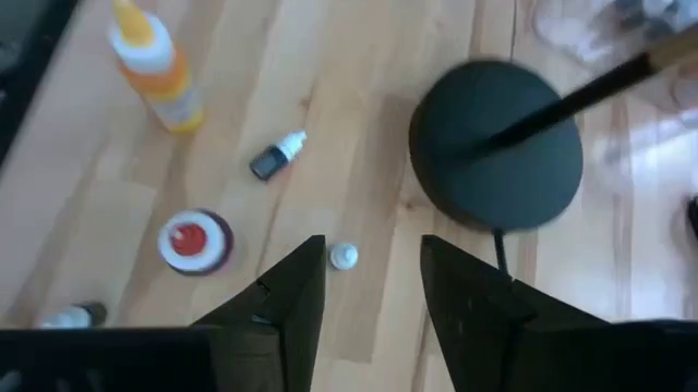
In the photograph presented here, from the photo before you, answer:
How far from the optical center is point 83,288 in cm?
23.2

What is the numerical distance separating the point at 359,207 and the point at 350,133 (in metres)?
0.062

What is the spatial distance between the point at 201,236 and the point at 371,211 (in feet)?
0.489

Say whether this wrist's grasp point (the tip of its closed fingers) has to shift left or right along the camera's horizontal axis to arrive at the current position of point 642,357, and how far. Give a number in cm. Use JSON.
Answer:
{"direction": "right", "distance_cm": 2.3}

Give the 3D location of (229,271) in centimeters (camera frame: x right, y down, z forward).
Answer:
(-8.4, 5.5, 25.3)

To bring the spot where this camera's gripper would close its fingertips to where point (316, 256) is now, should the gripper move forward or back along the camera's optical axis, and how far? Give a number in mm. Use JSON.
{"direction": "back", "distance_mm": 19}

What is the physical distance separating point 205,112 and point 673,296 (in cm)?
44.5

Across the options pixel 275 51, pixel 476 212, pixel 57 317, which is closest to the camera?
pixel 57 317

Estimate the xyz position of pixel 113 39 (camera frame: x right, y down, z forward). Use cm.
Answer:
(-11.4, -7.5, 17.1)

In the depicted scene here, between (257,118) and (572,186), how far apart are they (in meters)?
0.265

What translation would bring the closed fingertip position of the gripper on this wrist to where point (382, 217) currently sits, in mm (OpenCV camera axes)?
(17, 0, 176)

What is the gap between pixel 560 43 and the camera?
0.363 meters

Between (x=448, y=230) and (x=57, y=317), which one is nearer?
(x=57, y=317)

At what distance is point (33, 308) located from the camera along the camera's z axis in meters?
0.223

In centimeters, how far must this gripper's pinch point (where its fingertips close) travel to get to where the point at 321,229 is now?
16.7

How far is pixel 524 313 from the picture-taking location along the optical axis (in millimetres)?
64

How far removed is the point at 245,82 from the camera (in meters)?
0.284

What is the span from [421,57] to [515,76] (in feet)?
0.274

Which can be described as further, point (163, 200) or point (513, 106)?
point (513, 106)

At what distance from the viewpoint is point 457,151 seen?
0.281m

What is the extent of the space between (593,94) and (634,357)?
21.8cm

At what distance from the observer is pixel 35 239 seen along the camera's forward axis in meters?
0.231

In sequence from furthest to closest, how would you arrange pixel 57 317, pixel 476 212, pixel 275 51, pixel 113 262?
pixel 275 51
pixel 476 212
pixel 113 262
pixel 57 317

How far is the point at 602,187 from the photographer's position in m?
0.337

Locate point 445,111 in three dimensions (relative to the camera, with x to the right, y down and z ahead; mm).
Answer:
(79, -67, 287)

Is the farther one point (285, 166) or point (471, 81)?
point (471, 81)

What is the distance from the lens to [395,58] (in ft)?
1.042
